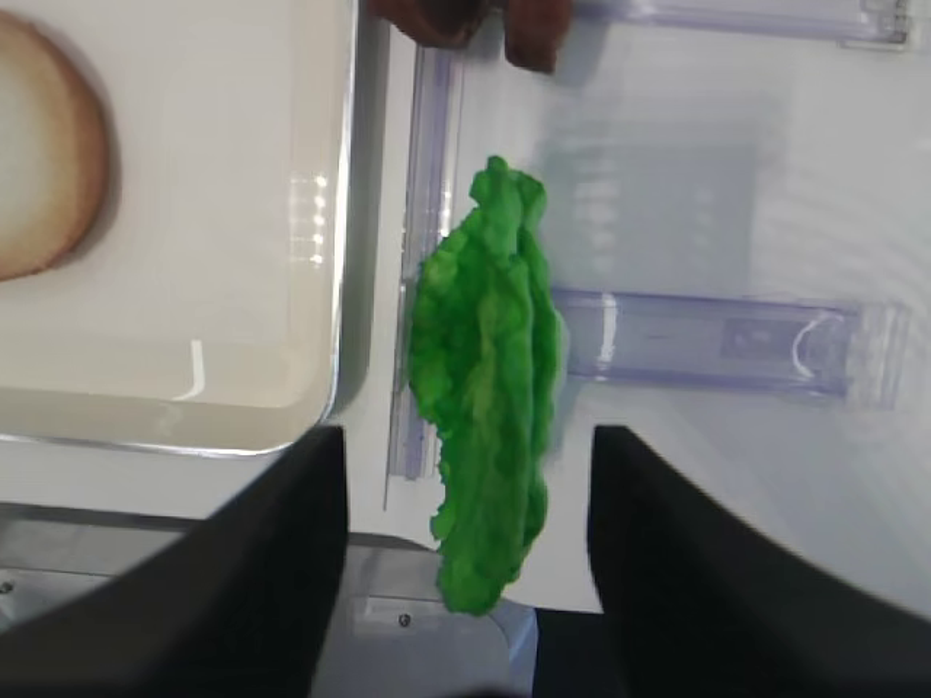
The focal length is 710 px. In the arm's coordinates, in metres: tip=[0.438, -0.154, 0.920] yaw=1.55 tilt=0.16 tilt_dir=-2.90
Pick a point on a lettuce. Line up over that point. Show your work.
Lettuce: at (488, 394)
Spot straight below the gripper: (474, 387)
Error right in the image ≈ 0.003 m
Error up in the image ≈ -0.002 m
Image right, in the arm's axes = (cos(yaw), sin(yaw)) = (cos(1.55), sin(1.55)) = (0.021, 1.000)
Image up, in the arm's axes = (-sin(yaw), cos(yaw)) = (-1.000, 0.021)
Move = error right · image right + error up · image up = 0.003 · (0.021, 1.000) + (-0.002) · (-1.000, 0.021) = (0.002, 0.003) m
Target = tip + move = (0.438, -0.154) + (0.002, 0.003) = (0.440, -0.151) m
Length of the move = √(0.002² + 0.003²) = 0.004 m
Lined up before moving (within 0.02 m)? 0.004 < 0.02, so yes
